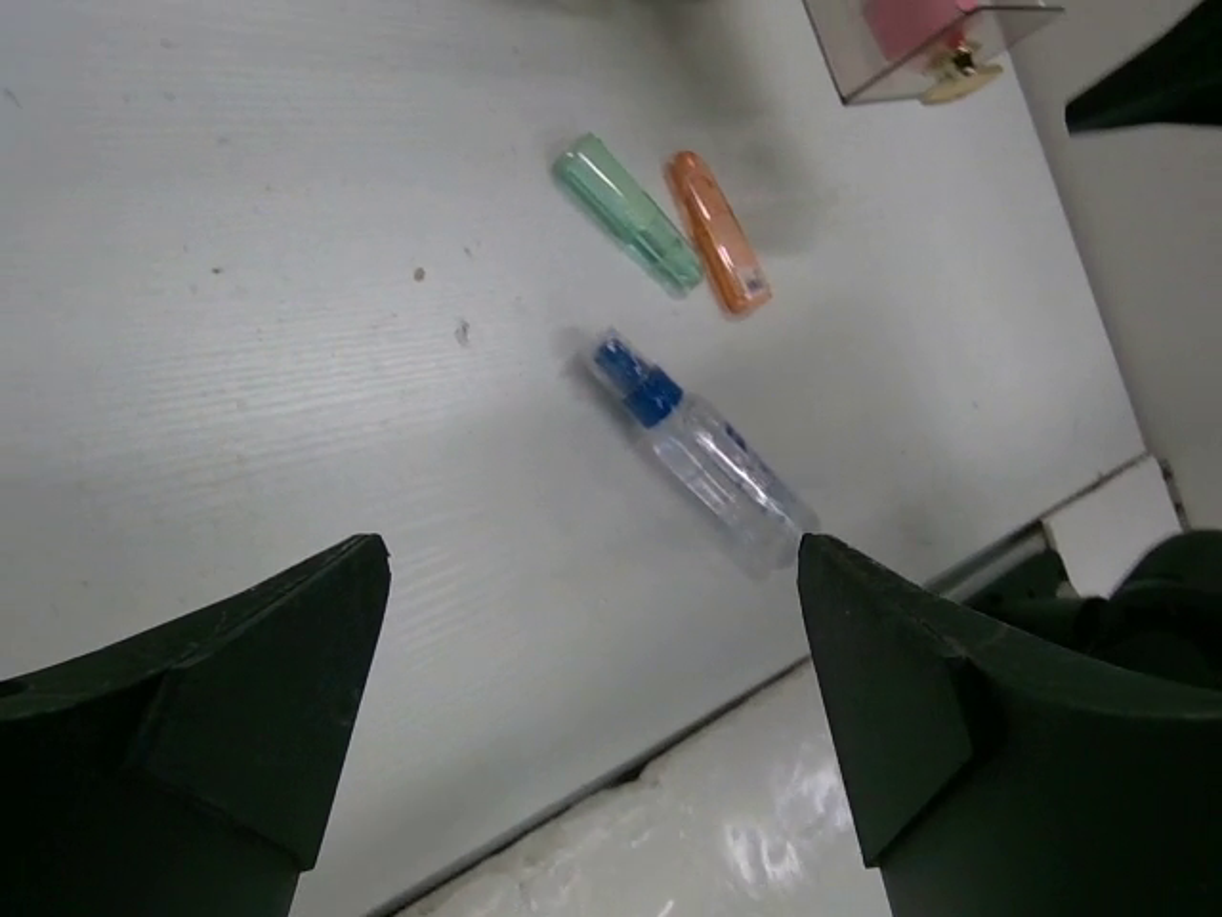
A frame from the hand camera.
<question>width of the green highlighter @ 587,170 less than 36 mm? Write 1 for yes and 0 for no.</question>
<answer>1</answer>
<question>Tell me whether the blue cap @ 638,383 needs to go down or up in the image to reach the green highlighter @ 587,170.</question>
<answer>Up</answer>
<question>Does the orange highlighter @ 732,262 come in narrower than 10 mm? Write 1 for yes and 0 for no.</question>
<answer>0</answer>
